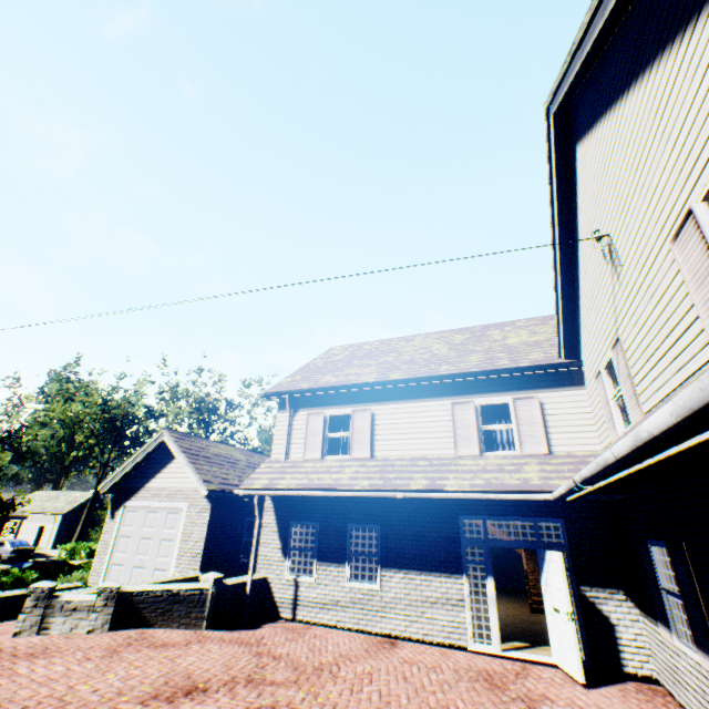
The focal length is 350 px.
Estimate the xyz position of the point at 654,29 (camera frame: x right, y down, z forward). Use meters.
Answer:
(3.60, -3.91, 4.26)

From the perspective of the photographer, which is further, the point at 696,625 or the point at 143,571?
the point at 143,571

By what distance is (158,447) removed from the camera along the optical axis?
48.4 feet

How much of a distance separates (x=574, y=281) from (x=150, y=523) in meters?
16.5

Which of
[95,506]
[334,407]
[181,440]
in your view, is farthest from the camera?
[95,506]

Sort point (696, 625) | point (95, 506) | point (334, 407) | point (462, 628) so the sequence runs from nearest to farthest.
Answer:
point (696, 625) < point (462, 628) < point (334, 407) < point (95, 506)

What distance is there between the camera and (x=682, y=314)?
4.46 m

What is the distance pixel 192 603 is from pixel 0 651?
341cm

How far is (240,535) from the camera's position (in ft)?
45.9

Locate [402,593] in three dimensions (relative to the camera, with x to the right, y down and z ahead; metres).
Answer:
(1.29, 6.38, 9.47)

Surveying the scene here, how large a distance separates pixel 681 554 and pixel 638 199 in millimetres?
5328

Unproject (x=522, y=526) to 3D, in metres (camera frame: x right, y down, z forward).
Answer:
(8.20, 8.41, 17.31)

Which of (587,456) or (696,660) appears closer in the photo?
(696,660)

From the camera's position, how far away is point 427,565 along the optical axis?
9.52 metres

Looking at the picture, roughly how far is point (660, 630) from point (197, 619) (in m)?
9.84

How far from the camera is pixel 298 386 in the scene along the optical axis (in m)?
13.4

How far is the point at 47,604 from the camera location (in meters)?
7.79

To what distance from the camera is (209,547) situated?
12500 millimetres

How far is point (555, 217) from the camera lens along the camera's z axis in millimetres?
8703

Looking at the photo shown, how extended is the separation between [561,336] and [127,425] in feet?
121

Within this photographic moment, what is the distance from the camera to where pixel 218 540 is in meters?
12.9

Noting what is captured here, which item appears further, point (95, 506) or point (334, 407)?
point (95, 506)

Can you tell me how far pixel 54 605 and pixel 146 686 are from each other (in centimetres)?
415
